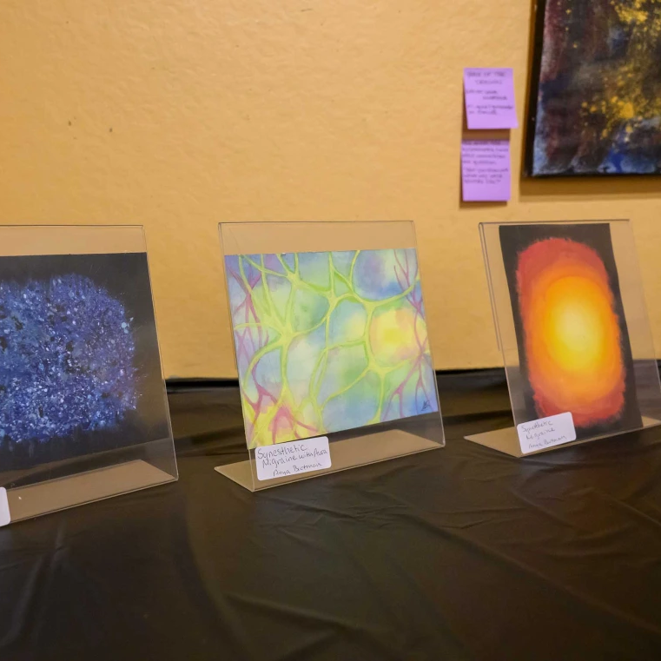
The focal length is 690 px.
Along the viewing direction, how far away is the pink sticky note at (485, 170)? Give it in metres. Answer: About 0.868 m.
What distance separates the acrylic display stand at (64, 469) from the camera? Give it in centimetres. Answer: It's roughly 58.4 cm from the lens.
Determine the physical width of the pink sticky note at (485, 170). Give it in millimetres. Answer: About 77 mm, judging by the image.
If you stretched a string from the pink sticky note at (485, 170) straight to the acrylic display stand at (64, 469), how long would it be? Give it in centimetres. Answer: Somewhere around 62.1 cm.
